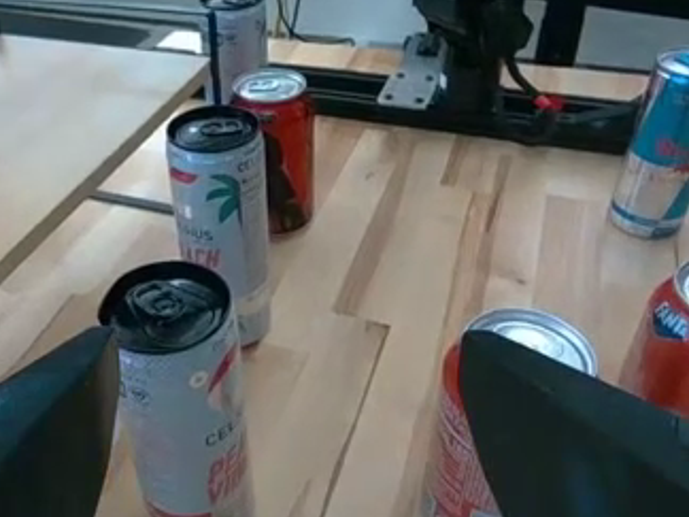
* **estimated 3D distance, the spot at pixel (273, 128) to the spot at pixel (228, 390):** 26 centimetres
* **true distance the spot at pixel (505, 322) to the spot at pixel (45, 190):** 24 centimetres
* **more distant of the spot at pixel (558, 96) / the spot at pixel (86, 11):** the spot at pixel (86, 11)
